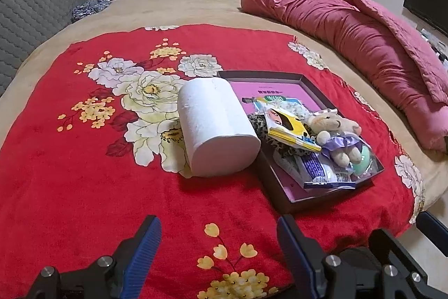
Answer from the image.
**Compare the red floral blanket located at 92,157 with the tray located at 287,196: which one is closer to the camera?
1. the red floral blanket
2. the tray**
2

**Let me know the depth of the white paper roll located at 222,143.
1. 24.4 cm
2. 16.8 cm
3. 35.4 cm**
1

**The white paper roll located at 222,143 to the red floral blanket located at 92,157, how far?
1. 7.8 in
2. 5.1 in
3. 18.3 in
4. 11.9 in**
1

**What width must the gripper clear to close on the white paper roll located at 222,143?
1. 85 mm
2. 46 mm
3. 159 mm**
1

